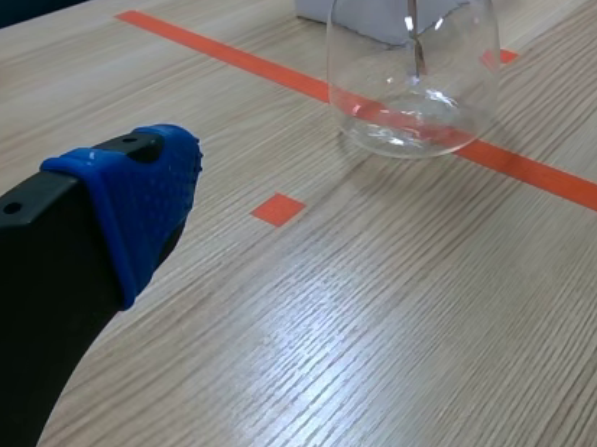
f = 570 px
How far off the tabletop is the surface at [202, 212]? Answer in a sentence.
Its height is 0.0cm.
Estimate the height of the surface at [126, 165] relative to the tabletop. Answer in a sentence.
Its height is 12.9cm.
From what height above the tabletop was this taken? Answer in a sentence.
It's 17.8cm up.
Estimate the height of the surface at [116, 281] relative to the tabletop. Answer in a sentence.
Its height is 11.3cm.
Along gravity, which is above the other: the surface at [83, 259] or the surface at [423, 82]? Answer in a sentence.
The surface at [83, 259] is higher.
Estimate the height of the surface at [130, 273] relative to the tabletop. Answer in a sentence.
Its height is 11.3cm.
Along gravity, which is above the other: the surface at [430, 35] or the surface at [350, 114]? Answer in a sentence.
It's the surface at [430, 35].
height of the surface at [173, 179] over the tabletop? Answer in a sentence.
It's 11.9cm up.
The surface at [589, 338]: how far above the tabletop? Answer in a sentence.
Its height is 0.0cm.
